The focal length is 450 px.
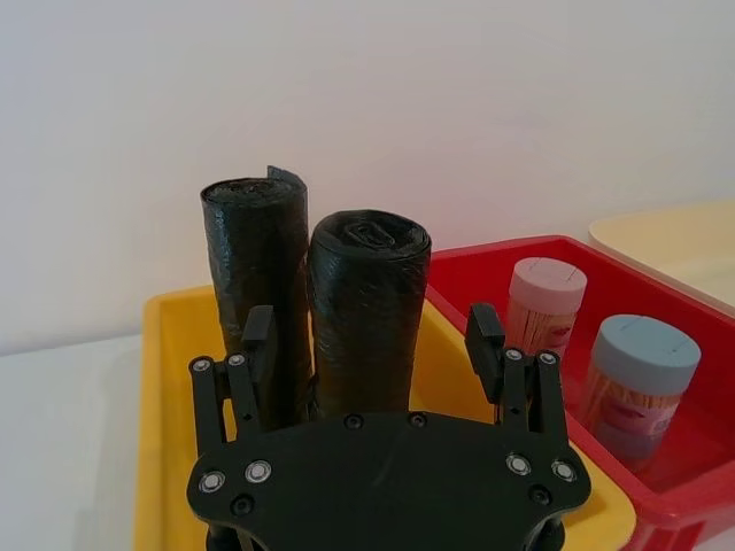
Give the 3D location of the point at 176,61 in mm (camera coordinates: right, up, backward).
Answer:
(-137, 156, -324)

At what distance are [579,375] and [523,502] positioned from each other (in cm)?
30.8

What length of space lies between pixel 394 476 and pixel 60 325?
0.386 m

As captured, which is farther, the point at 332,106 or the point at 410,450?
the point at 332,106

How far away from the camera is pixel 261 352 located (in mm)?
159

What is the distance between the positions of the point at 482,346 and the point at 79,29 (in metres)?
0.331

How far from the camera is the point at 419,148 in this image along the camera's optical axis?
0.410 meters

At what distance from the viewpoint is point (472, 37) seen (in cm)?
39.3

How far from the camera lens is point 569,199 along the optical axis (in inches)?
20.71

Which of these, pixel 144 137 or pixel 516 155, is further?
pixel 516 155

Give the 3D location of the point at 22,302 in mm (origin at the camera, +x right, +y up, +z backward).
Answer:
(-281, -21, -366)

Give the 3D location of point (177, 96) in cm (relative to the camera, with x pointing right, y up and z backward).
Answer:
(-14.1, 13.5, -33.5)

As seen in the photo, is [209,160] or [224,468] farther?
[209,160]

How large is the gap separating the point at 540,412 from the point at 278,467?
83 millimetres

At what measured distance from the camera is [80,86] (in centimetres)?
31.5

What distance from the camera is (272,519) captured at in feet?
0.323

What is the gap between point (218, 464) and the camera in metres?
0.111

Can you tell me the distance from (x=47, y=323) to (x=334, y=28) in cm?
33.7

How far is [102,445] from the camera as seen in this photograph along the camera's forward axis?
0.292 metres

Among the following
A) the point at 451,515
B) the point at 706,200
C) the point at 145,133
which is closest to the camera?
the point at 451,515

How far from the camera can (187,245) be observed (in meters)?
0.393

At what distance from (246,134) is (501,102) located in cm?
24.2

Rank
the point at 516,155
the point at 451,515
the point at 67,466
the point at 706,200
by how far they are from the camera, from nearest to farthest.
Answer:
the point at 451,515 < the point at 67,466 < the point at 516,155 < the point at 706,200
